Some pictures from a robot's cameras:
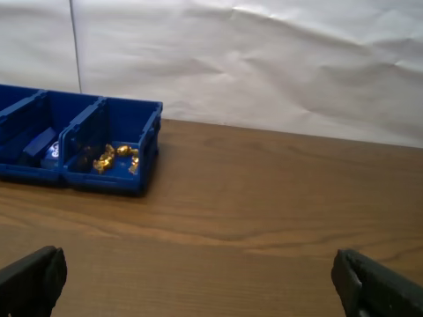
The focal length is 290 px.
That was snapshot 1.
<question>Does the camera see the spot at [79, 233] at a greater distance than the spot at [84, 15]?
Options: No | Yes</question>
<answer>No</answer>
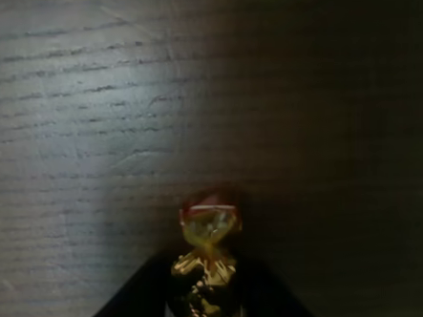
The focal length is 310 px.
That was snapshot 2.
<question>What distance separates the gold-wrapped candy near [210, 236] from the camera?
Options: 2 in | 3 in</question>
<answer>3 in</answer>
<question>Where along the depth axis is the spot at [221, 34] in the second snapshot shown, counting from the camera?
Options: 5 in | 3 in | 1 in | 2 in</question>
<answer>3 in</answer>
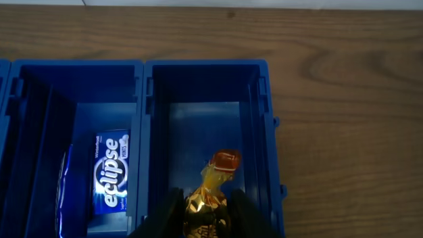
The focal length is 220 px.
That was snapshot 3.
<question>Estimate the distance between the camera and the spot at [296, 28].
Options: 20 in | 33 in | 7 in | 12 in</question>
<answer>12 in</answer>
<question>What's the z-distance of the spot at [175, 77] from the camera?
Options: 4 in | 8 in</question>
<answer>8 in</answer>
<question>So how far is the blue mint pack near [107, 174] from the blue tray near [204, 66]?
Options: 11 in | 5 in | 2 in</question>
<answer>5 in</answer>
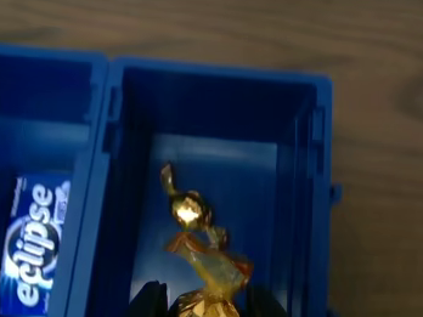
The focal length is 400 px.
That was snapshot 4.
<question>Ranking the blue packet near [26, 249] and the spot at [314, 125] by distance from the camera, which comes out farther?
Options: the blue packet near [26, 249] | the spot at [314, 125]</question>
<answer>the blue packet near [26, 249]</answer>
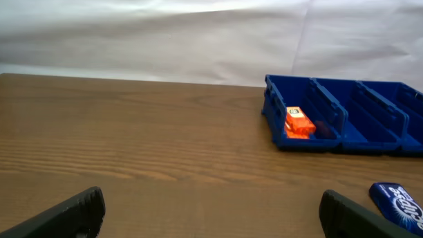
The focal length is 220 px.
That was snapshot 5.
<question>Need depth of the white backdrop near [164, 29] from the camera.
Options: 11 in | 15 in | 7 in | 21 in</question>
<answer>21 in</answer>
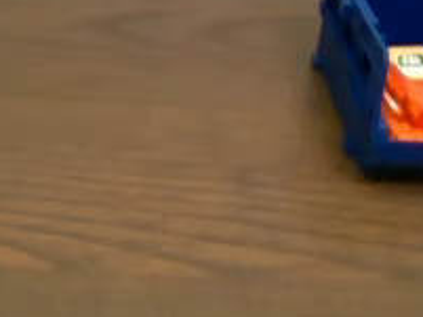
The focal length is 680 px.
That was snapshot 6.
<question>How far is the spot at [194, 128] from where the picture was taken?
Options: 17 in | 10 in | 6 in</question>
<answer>17 in</answer>
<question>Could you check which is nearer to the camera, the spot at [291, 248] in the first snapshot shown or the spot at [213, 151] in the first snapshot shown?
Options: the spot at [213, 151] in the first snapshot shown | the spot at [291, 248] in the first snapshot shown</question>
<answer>the spot at [291, 248] in the first snapshot shown</answer>
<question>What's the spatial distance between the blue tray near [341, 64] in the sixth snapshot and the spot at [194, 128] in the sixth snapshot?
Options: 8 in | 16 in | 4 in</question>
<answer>4 in</answer>
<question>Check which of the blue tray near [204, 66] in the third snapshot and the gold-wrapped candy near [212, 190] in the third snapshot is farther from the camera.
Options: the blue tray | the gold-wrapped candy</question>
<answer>the blue tray</answer>
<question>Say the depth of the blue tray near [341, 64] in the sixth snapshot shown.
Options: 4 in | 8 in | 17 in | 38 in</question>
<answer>17 in</answer>
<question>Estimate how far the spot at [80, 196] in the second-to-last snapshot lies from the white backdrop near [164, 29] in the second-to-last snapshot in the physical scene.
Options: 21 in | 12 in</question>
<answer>21 in</answer>
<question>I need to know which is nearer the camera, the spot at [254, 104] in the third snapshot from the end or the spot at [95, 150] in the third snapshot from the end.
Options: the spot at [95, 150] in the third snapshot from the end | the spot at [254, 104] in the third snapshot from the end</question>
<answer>the spot at [95, 150] in the third snapshot from the end</answer>
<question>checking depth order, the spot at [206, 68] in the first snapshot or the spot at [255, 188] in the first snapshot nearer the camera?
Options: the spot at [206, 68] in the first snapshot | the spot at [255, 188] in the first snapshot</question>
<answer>the spot at [255, 188] in the first snapshot</answer>
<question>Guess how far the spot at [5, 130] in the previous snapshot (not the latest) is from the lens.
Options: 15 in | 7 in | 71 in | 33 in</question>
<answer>15 in</answer>
